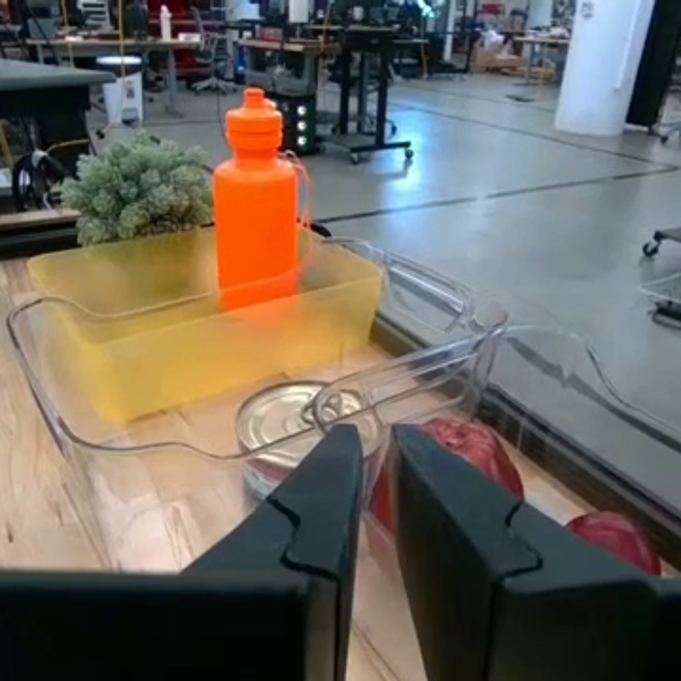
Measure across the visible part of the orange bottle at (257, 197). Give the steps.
True span ~ 7.1 cm
Edges: (214, 197), (297, 197)
Span in the image = 297 - 214 = 83 px
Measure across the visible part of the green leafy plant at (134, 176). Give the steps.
True span ~ 8.8 cm
Edges: (129, 142), (143, 236)
Span in the image = sqrt((143 - 129)**2 + (236 - 142)**2) = 95 px
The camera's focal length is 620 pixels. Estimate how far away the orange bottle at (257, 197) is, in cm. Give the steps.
Depth = focal length * true span / span in the image = 620 * 7.1 / 83 = 53.0 cm
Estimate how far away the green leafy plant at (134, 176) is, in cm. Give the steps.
Depth = focal length * true span / span in the image = 620 * 8.8 / 95 = 57.4 cm
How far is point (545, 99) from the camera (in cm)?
711.0
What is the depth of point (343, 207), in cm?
389.1
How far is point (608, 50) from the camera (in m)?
5.760
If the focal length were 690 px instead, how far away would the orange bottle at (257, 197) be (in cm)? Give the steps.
Depth = focal length * true span / span in the image = 690 * 7.1 / 83 = 59.0 cm
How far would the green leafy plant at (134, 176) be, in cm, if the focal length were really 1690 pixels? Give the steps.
Depth = focal length * true span / span in the image = 1690 * 8.8 / 95 = 156.5 cm
